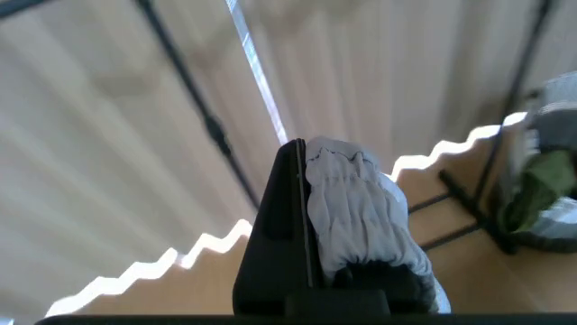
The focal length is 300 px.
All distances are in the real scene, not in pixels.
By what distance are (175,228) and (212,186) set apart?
0.932 ft

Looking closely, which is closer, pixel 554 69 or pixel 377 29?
pixel 377 29

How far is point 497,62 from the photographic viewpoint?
1.031 m

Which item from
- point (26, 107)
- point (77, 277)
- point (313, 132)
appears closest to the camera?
point (26, 107)

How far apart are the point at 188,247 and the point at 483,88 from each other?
137.7 cm

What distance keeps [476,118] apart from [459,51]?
0.403 metres

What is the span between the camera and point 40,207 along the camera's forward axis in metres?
0.943

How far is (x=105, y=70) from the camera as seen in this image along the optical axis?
2.279 ft

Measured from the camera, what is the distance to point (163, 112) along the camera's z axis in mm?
816

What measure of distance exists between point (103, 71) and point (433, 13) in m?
0.892

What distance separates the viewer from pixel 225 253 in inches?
52.06

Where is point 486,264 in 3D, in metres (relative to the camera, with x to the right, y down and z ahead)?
(0.707, 0.359, 1.014)

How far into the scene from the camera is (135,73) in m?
0.720

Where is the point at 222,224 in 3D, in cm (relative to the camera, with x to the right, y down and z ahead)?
(-26.9, 27.0, 127.9)

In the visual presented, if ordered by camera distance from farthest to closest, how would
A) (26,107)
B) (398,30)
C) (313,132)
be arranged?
(313,132)
(398,30)
(26,107)

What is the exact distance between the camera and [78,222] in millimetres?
1035

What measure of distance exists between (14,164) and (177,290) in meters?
0.764

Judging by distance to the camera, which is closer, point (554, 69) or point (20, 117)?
point (20, 117)

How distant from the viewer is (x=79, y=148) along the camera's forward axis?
2.750 feet

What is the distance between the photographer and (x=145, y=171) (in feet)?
3.171

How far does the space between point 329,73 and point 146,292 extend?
120.0cm

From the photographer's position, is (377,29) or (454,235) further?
(454,235)

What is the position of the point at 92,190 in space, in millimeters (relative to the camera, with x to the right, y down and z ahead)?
(-623, 94, 954)
